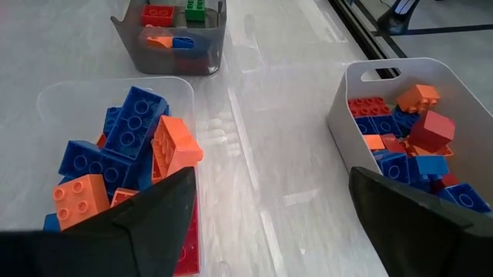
> Someone behind the camera is looking at the orange block at (79, 195). Which way should they turn their head to see the red block at (434, 129), right or left?
(a) right (b) left
(a)
> After rotating the frame by 180°, which direction from the red block at (434, 129), left or right, would you look to find the orange block at (79, 195)?
(a) left (b) right
(b)
> Which side of the blue block at (127, 143) would you tap to send it away from the middle of the picture, right or left?
(a) left (b) right
(b)
